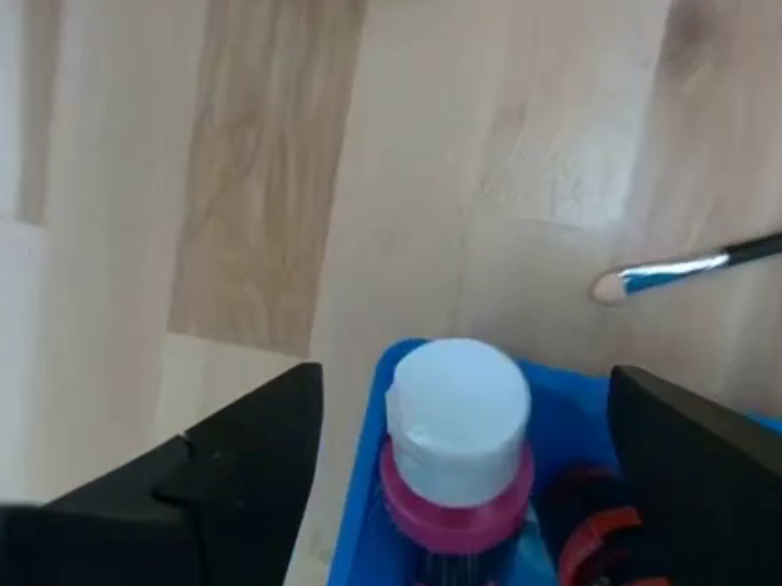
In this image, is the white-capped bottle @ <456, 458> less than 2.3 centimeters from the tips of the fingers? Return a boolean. true
